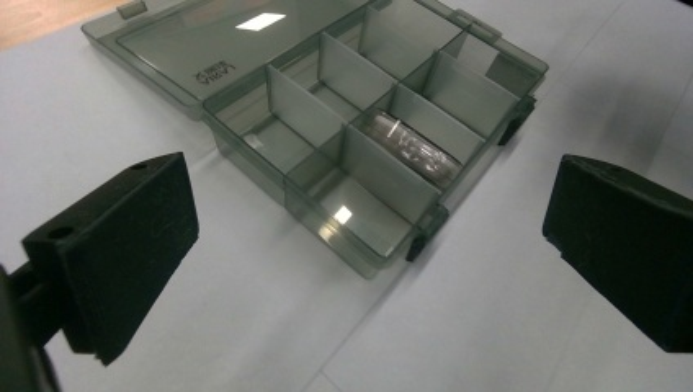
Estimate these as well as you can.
The camera's distance to point x=594, y=329 is greater than its distance to point x=623, y=190 by 12.8 cm.
Between point x=520, y=38 and point x=393, y=239, the one closer to the camera is point x=393, y=239.
The distance between the lens and point x=657, y=218 is 6.2 cm.
The Euclidean distance from point x=492, y=294 to point x=520, y=38 measures 25.7 cm.
The depth at point x=241, y=281 is 18.6 cm.
Measured from the camera, point x=492, y=294 is 19.9 cm away.
